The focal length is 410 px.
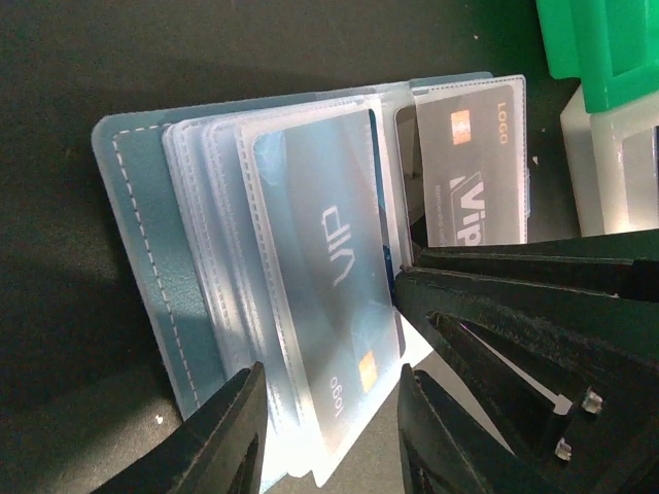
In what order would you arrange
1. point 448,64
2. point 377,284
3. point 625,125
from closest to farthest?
1. point 377,284
2. point 448,64
3. point 625,125

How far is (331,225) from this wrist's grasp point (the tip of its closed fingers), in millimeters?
40

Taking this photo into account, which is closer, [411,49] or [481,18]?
[411,49]

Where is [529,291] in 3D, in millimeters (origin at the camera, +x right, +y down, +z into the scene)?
(49, 10, 98)

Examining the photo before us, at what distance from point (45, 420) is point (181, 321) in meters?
0.032

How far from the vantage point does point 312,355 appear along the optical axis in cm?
10.2

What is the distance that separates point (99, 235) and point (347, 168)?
0.061 meters

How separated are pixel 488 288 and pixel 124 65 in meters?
0.100

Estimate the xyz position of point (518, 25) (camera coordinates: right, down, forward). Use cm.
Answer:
(8.8, -10.6, 18.7)

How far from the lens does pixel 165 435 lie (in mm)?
98

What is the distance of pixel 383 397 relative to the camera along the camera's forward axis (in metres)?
0.131

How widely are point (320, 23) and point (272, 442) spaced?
11.6 centimetres

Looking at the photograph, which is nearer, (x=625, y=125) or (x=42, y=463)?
(x=42, y=463)

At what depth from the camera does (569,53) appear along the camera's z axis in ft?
0.612

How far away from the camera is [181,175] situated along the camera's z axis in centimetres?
8.3

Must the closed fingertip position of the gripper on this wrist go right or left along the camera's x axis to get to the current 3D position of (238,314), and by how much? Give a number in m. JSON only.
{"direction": "left", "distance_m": 0.022}

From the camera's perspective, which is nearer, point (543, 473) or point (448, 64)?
point (543, 473)

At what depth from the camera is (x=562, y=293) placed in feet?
0.306

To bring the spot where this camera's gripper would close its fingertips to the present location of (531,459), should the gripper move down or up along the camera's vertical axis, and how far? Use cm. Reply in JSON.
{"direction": "down", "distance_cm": 2.2}

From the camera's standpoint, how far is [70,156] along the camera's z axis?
0.261 ft

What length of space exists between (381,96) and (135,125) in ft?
0.231

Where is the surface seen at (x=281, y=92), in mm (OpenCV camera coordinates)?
(-13, -43, 109)

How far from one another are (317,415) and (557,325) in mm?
61

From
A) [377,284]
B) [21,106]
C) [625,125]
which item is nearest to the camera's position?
[21,106]

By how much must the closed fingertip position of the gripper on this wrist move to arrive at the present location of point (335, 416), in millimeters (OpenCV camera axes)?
(1, 13, 15)

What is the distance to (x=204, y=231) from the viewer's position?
0.283 ft

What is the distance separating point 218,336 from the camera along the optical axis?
0.313 ft
